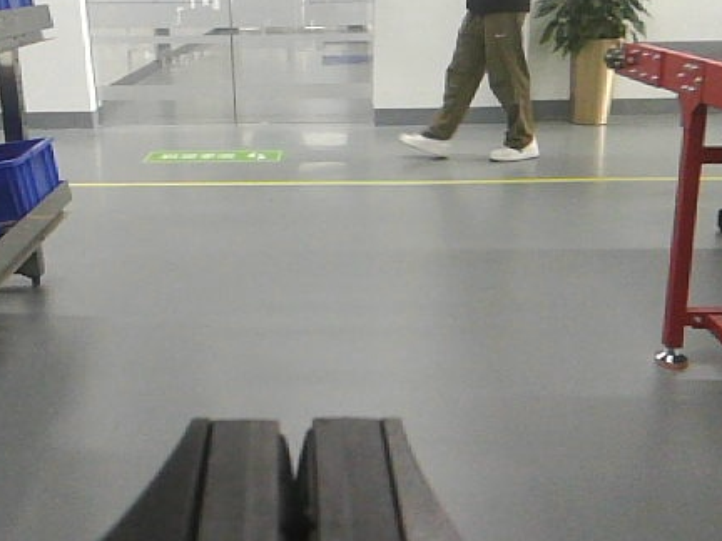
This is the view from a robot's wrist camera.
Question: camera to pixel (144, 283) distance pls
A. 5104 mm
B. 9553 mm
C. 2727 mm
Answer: C

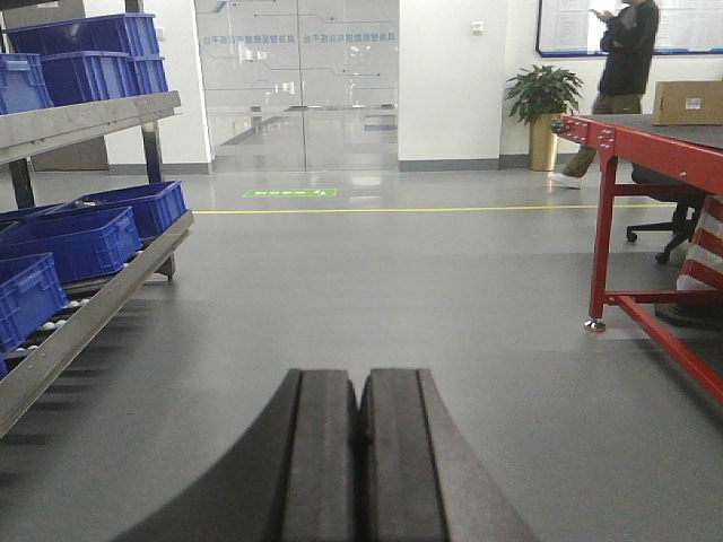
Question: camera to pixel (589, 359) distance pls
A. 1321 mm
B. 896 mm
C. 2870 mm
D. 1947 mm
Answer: D

